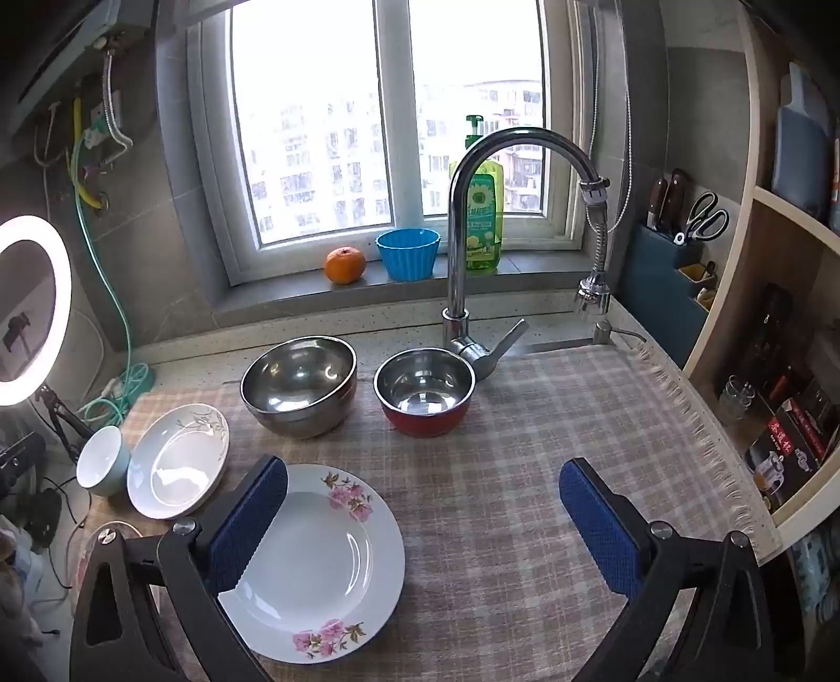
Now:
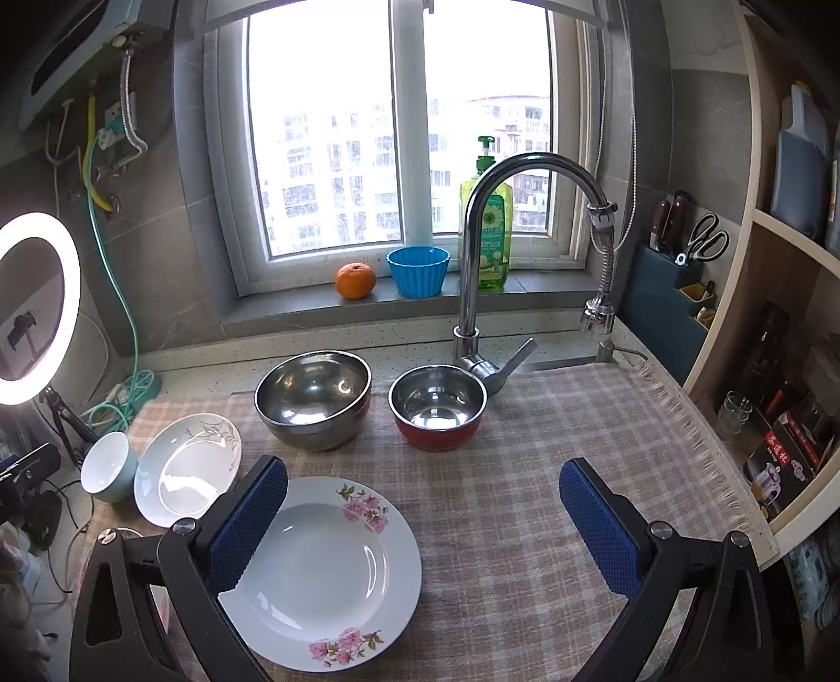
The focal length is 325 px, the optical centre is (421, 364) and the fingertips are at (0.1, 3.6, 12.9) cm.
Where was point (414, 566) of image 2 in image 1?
[397, 557]
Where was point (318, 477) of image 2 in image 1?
[305, 465]
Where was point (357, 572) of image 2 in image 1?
[341, 562]
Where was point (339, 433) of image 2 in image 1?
[325, 419]
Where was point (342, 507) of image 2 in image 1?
[326, 495]
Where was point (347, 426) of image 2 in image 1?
[332, 412]
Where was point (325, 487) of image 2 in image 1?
[310, 475]
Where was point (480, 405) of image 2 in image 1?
[468, 388]
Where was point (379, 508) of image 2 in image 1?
[363, 496]
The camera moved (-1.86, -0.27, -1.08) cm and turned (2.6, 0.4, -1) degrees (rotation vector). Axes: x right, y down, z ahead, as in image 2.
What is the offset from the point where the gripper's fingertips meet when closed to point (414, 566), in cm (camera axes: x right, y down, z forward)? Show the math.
Same point in image 1: (397, 557)
Lens distortion: too large to triangulate
Depth by eye ≈ 24.0 cm
Right of the camera ≈ -0.7 cm
Down from the camera ≈ 17.4 cm
Offset = (right, down, depth) - fingertips = (-0.7, 17.4, 24.0) - (0.1, 3.6, 12.9) = (-0.8, 13.8, 11.1) cm
Between the fingers? no
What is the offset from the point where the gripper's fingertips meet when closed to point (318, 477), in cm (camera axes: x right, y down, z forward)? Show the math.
Same point in image 1: (305, 465)
Lens distortion: too large to triangulate
Depth by eye ≈ 31.8 cm
Right of the camera ≈ -10.9 cm
Down from the camera ≈ 12.0 cm
Offset = (right, down, depth) - fingertips = (-10.9, 12.0, 31.8) - (0.1, 3.6, 12.9) = (-11.0, 8.4, 18.9) cm
Between the fingers? no
